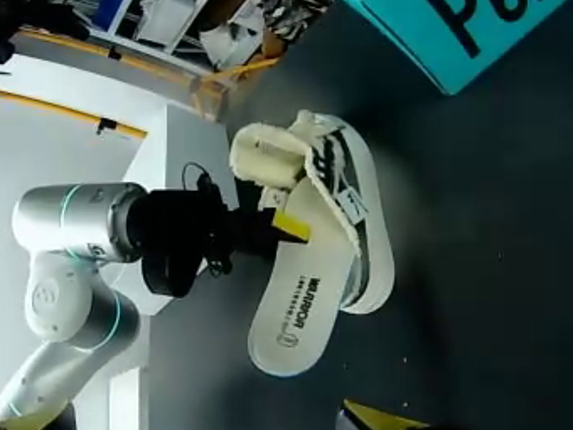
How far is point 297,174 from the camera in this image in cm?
41.9

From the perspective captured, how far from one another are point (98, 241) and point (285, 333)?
23.0cm

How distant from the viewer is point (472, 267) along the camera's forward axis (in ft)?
0.93

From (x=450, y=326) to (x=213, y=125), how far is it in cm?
60.6

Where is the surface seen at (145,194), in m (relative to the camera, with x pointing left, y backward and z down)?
(0.159, -0.384, -0.027)

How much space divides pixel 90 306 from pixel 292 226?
0.799 ft

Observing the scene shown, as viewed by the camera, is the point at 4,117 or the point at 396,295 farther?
the point at 4,117

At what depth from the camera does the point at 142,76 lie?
2.21 m

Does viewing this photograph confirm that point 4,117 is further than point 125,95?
No

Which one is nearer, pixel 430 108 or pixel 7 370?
pixel 430 108

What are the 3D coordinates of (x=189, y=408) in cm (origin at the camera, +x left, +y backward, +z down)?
(16.5, -54.9, 34.5)

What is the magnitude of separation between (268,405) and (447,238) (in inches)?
11.85

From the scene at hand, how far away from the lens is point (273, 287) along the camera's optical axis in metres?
0.32

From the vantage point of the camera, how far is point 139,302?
70.8cm

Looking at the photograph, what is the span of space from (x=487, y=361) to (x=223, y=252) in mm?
287

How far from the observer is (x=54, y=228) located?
35.8cm

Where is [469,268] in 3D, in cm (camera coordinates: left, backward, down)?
(-16.6, -28.6, 3.9)

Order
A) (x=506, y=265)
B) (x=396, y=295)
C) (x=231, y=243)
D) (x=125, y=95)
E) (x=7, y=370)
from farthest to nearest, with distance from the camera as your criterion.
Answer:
(x=125, y=95) > (x=7, y=370) > (x=231, y=243) > (x=396, y=295) > (x=506, y=265)

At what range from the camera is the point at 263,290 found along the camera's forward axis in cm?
49.7

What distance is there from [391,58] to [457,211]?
0.23m

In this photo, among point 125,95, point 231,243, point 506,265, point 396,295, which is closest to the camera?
point 506,265

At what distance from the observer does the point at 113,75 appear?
206.3 centimetres

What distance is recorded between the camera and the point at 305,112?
41.4 centimetres
